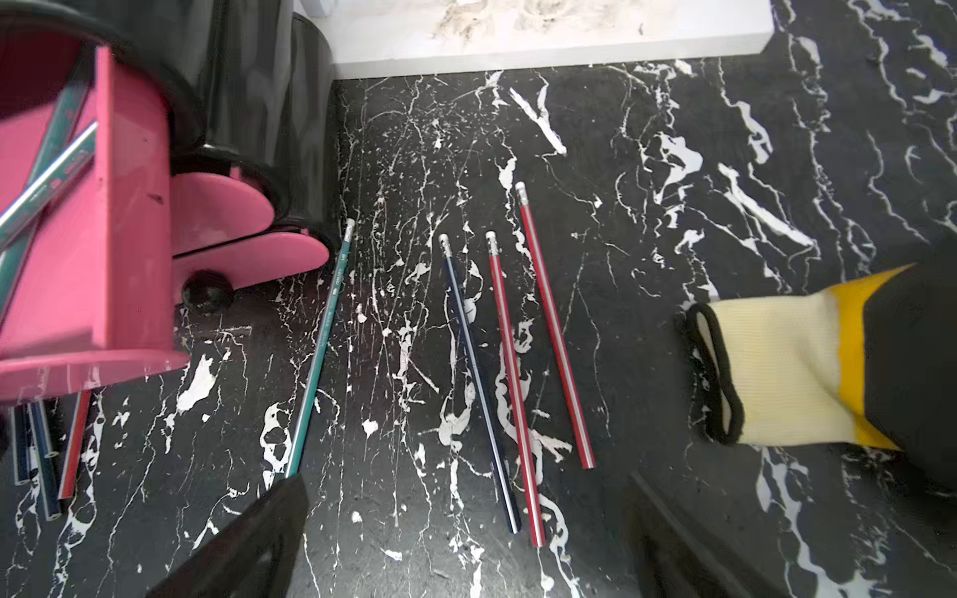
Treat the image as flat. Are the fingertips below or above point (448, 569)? above
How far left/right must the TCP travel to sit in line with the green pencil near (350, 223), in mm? left 96 mm
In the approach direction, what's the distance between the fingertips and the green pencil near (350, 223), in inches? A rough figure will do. 8 in
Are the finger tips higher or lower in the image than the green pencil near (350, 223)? lower
